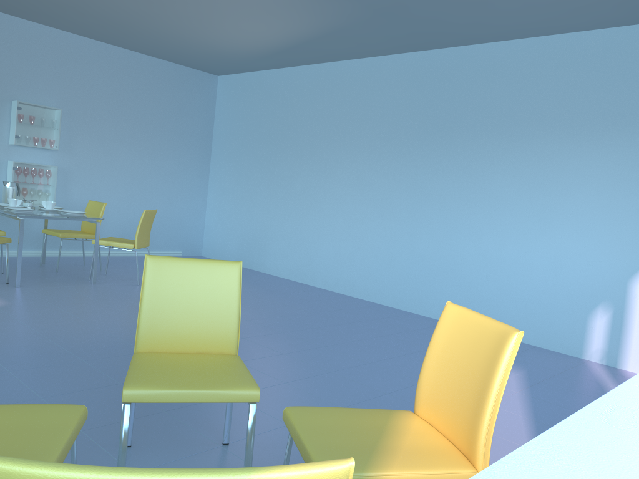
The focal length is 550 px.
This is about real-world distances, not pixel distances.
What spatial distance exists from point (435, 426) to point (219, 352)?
831 millimetres

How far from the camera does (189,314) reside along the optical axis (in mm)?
1951

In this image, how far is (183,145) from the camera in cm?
733

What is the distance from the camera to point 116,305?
4.19m

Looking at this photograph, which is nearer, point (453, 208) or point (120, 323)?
point (120, 323)

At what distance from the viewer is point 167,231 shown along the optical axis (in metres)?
7.32

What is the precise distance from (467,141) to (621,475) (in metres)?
4.61

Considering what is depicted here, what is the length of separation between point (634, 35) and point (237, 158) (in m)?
4.65

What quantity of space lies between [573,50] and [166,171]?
16.2 ft

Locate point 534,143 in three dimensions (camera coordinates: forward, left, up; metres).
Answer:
(4.50, -1.75, 0.78)

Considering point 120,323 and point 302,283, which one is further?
point 302,283

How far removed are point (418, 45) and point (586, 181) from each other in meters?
2.04

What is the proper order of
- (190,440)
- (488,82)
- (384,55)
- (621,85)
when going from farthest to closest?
1. (384,55)
2. (488,82)
3. (621,85)
4. (190,440)

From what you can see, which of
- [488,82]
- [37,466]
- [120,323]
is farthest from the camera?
[488,82]

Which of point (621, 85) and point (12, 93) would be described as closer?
point (621, 85)

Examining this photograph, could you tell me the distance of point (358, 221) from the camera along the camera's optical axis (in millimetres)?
5682

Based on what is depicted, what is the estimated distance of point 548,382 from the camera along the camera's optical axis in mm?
3376

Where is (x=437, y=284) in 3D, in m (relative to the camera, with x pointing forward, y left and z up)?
(4.98, -1.06, -0.40)

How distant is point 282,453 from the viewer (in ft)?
6.78

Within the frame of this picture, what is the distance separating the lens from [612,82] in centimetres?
417

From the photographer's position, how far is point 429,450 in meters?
1.35

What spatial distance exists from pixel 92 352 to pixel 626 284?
11.6 feet

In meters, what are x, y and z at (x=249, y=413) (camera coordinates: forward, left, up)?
(1.65, 0.21, -0.52)
